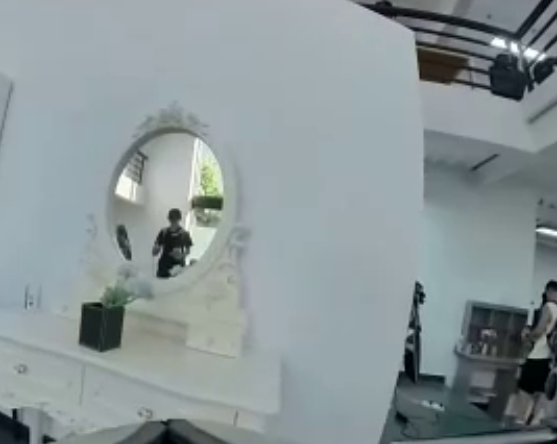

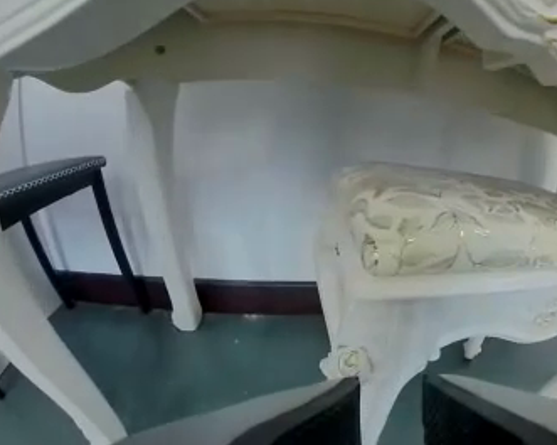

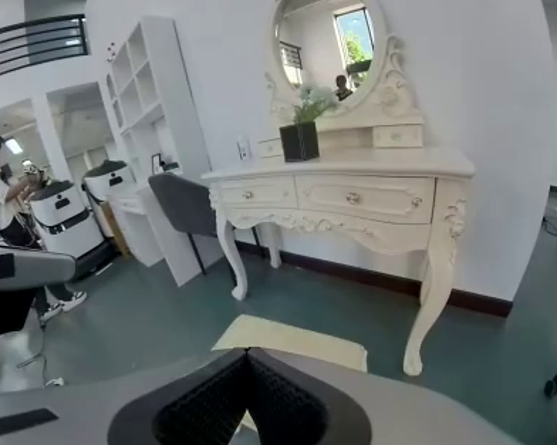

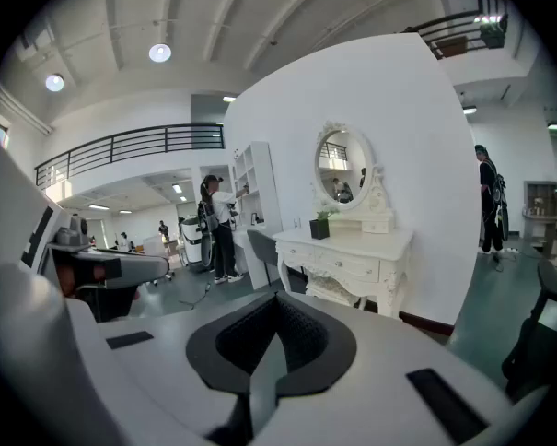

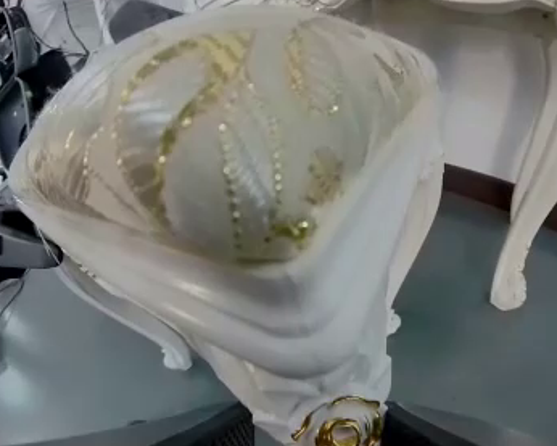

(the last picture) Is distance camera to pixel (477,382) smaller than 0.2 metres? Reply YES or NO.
NO.
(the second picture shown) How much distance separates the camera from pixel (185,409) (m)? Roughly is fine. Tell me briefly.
0.4 metres.
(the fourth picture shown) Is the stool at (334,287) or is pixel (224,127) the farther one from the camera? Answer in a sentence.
Pixel (224,127) is deeper.
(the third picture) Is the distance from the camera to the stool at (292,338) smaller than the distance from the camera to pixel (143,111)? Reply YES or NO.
YES.
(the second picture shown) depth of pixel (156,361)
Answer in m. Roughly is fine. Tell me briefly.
Close to 0.5 metres.
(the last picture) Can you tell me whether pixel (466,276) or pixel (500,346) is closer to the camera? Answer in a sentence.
Pixel (500,346) is in front.
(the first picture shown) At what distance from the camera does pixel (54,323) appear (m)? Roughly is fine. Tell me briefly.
Depth: 0.8 metres.
